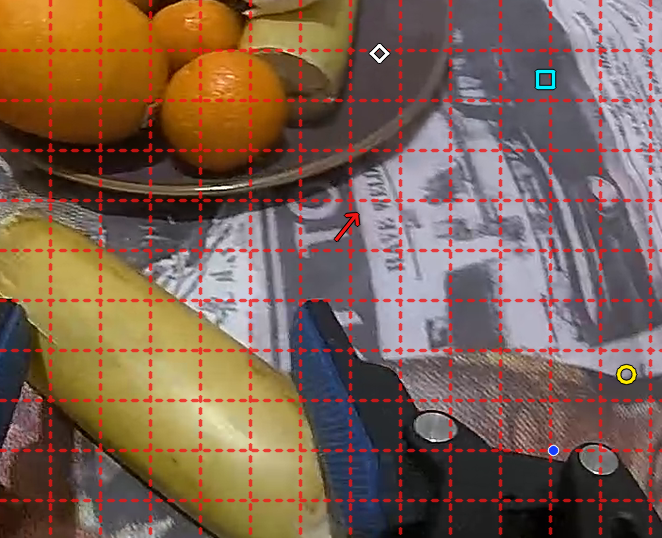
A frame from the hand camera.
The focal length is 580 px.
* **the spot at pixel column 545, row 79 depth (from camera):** 211 millimeters.
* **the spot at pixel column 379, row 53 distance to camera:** 203 millimeters.
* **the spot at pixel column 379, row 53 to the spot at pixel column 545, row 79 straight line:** 69 millimeters.
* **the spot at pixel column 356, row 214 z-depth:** 170 millimeters.
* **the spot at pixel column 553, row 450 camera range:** 145 millimeters.
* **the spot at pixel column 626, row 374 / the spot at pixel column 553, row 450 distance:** 38 millimeters.
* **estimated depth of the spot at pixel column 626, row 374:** 163 millimeters.
